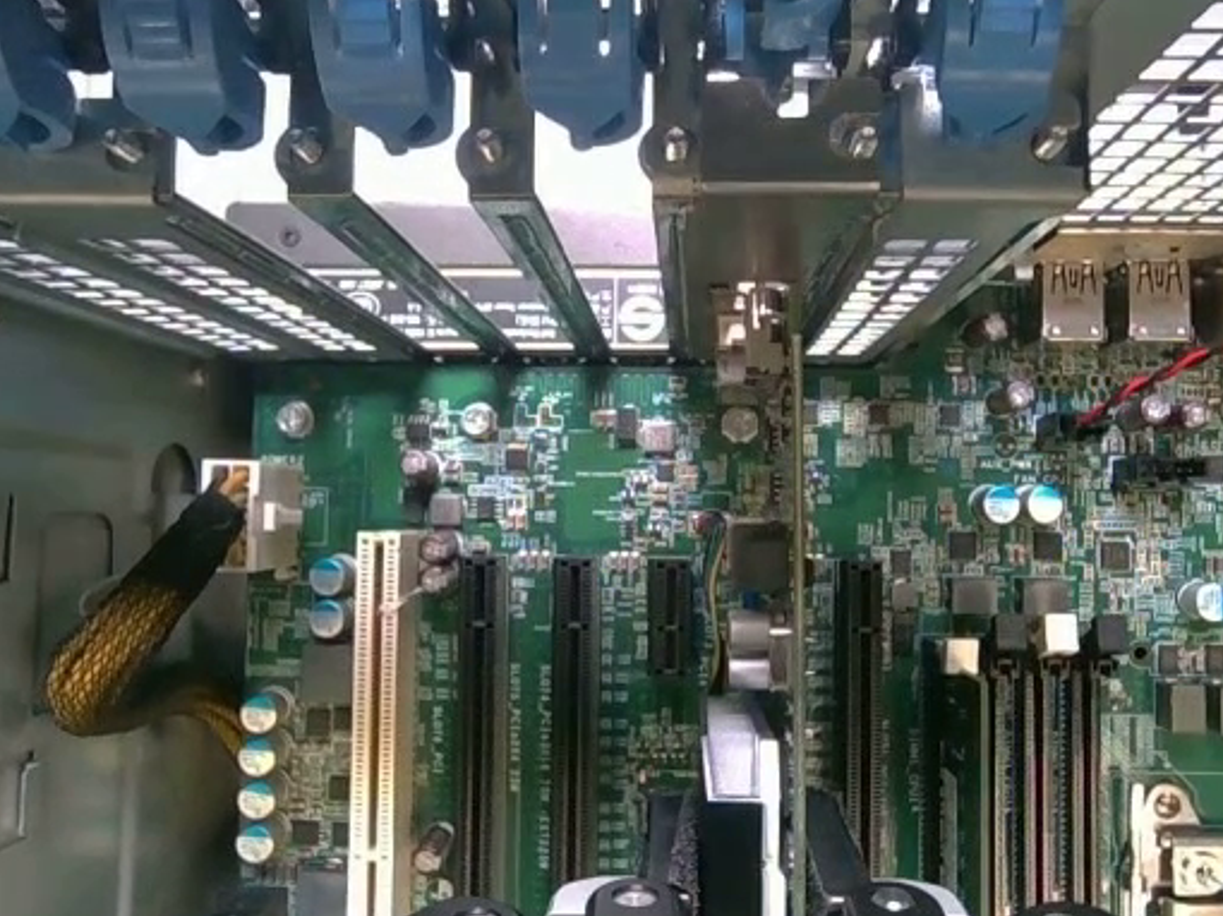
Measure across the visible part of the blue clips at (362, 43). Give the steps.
True size ~ 1.2 cm
Edge pixels: (316, 52), (438, 29)
Size in pixels = sqrt((438 - 316)**2 + (52 - 29)**2) = 124 px
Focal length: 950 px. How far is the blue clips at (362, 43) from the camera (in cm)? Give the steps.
Distance from the camera = focal length * true size / size in pixels = 950 * 1.2 / 124 = 9.2 cm
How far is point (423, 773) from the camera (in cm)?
20.7
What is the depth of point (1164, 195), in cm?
16.0
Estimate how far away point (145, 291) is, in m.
0.15
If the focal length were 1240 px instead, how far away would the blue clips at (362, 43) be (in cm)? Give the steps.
Distance from the camera = focal length * true size / size in pixels = 1240 * 1.2 / 124 = 12.0 cm
